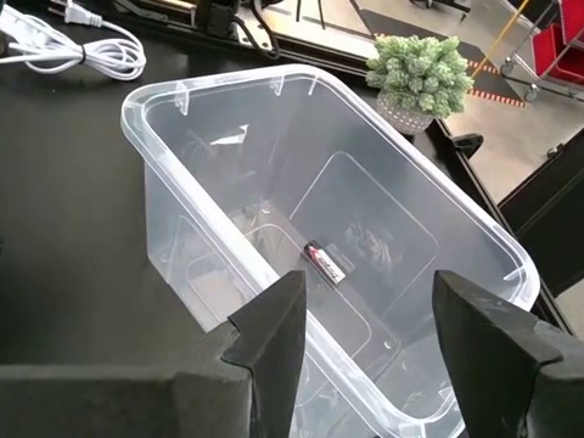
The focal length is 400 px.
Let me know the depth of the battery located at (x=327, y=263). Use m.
The depth is 0.392 metres.
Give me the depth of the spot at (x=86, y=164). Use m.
Looks like 0.392 metres.
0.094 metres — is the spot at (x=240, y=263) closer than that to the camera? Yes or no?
No
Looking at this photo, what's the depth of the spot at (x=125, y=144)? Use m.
0.424 metres.
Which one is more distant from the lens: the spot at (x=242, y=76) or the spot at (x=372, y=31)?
the spot at (x=372, y=31)
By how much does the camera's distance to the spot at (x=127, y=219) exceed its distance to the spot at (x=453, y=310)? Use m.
The spot at (x=127, y=219) is farther by 0.283 metres.
